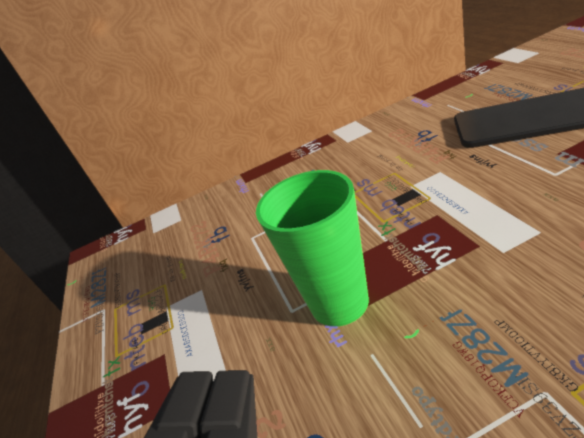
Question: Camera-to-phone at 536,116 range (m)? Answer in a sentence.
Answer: The phone at 536,116 is at a depth of 0.442 metres.

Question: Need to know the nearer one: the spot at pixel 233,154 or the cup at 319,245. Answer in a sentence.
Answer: For the spot at pixel 233,154 versus the cup at 319,245, closer to the camera is the cup at 319,245.

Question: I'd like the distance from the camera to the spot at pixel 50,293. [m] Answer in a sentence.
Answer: The spot at pixel 50,293 appears at a camera distance of 1.165 metres.

